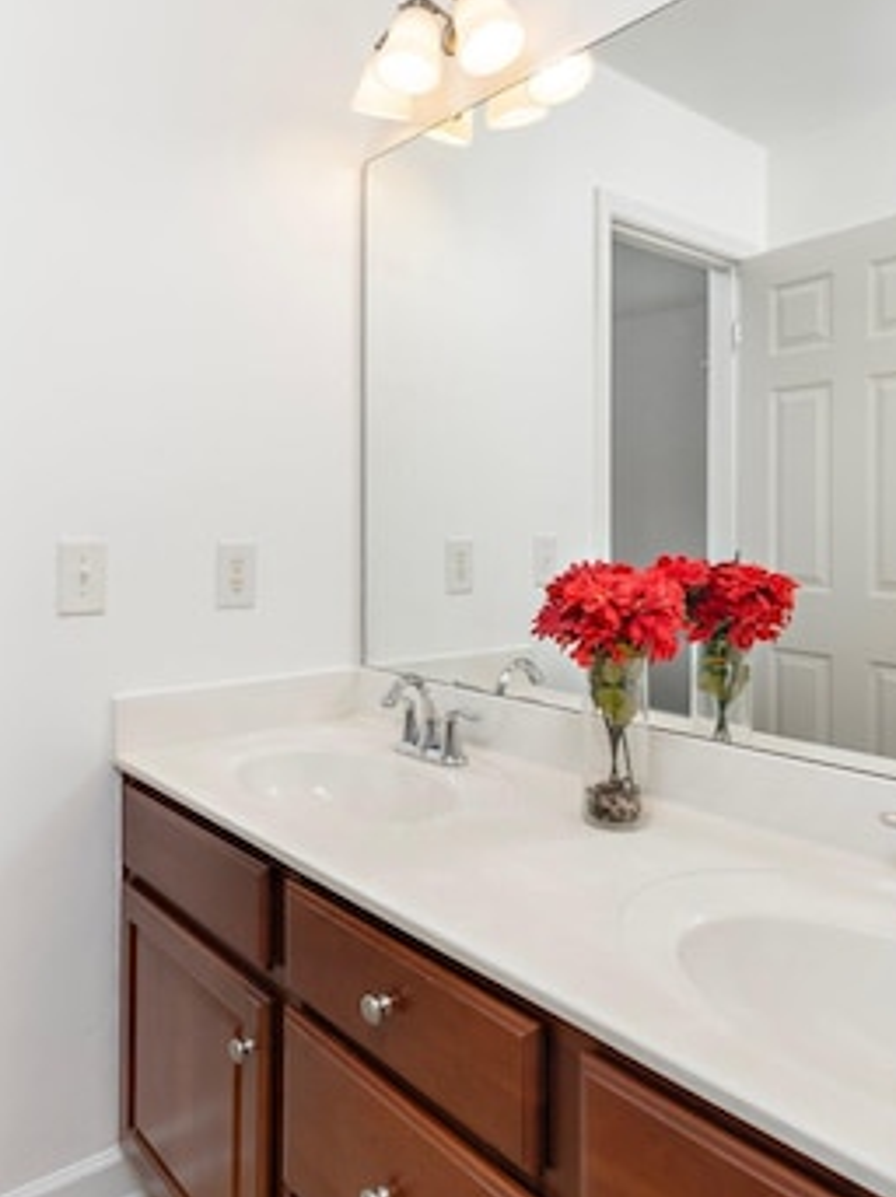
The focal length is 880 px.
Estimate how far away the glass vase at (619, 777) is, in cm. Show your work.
Edges: (614, 658), (613, 829)
True span ≈ 23.5 cm
Span in the image = √((614 - 613)² + (829 - 658)²) = 171 px
Distance from the camera = focal length · true span / span in the image = 880 · 23.5 / 171 = 120.9 cm
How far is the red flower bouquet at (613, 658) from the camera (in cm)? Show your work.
Edges: (654, 566), (591, 822)
True span ≈ 35.7 cm
Span in the image = √((654 - 591)² + (822 - 566)²) = 264 px
Distance from the camera = focal length · true span / span in the image = 880 · 35.7 / 264 = 119.0 cm
